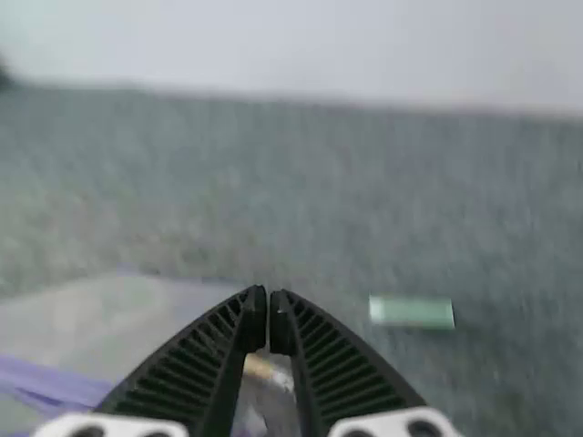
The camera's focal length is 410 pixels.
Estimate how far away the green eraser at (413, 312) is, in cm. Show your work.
Physical size ~ 6.1 cm
Edge pixels: (369, 311), (452, 313)
Size in pixels = sqrt((452 - 369)**2 + (313 - 311)**2) = 83 px
Depth = focal length * physical size / size in pixels = 410 * 6.1 / 83 = 30.1 cm
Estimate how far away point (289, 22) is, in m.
0.415
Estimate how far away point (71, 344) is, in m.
0.316
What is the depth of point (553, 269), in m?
0.331
